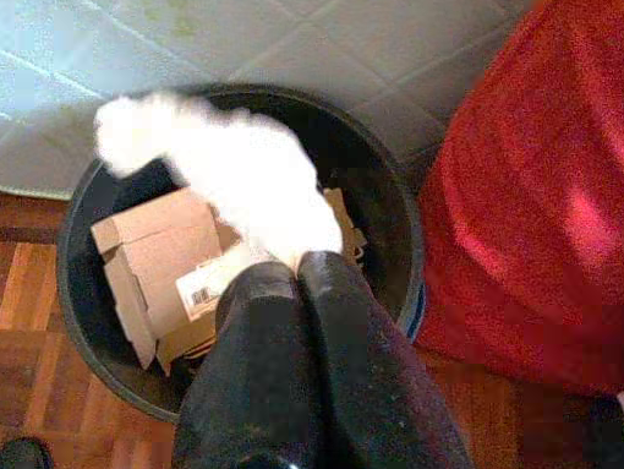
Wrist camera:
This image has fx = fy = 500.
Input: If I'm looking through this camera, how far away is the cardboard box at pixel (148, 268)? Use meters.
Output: 0.472 m
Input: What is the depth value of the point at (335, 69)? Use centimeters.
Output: 44.9 cm
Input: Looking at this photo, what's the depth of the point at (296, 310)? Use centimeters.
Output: 7.2 cm
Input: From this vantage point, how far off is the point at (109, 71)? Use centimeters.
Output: 46.6 cm
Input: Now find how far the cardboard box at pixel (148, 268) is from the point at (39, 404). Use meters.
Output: 0.326 m
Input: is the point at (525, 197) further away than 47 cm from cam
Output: No
